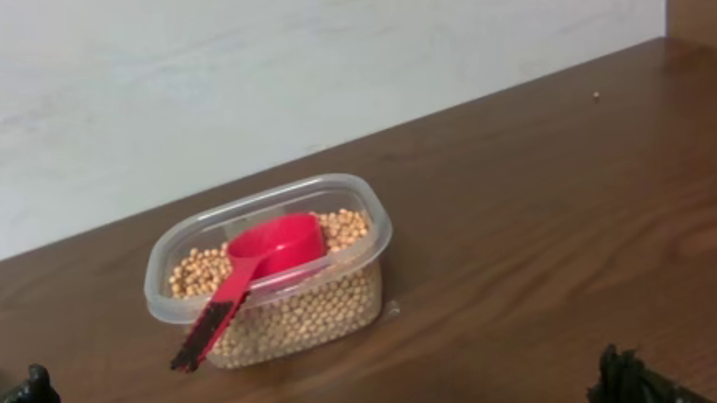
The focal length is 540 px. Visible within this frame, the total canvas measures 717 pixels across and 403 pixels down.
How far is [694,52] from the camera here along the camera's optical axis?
623 millimetres

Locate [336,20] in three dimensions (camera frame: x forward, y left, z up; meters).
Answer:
(0.573, 0.025, 0.190)

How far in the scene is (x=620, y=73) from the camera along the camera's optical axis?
618 mm

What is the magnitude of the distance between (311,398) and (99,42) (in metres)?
0.413

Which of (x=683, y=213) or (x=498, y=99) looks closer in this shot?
(x=683, y=213)

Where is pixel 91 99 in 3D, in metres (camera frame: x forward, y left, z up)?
(0.535, 0.275, 0.105)

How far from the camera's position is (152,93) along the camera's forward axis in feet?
1.804

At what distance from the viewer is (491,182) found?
481mm

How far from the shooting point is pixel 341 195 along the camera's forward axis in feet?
1.287

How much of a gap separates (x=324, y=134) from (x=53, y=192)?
30.6 cm

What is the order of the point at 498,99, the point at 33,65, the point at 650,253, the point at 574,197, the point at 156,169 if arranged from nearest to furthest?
1. the point at 650,253
2. the point at 574,197
3. the point at 33,65
4. the point at 156,169
5. the point at 498,99

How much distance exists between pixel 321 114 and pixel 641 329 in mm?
400

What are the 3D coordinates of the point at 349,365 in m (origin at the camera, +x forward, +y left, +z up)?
(0.328, 0.006, -0.102)

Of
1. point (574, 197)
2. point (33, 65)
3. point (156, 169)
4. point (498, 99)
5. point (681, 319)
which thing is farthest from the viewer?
point (498, 99)

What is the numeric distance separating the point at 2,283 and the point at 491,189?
1.645 feet

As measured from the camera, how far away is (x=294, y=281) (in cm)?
30.1

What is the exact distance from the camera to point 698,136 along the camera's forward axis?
1.536 feet

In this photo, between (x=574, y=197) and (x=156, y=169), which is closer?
(x=574, y=197)

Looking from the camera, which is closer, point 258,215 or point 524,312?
point 524,312

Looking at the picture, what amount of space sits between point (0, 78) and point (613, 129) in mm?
587

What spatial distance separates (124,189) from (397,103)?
0.324 m

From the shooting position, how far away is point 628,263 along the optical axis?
0.354 m

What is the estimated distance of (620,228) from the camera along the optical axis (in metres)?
0.386
